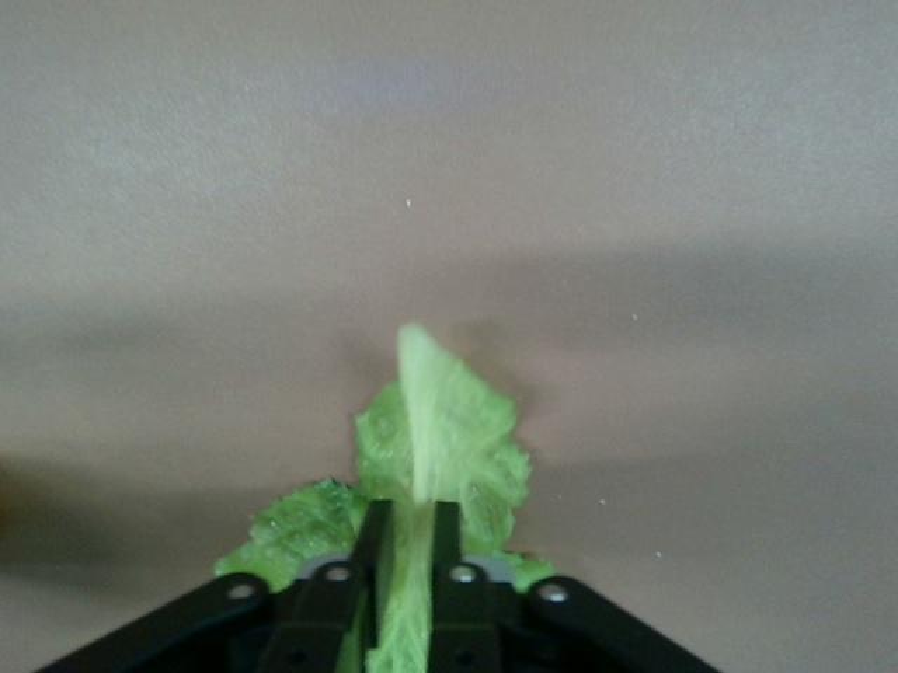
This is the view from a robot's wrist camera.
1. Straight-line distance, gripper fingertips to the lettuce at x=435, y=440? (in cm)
approx. 2.9 cm
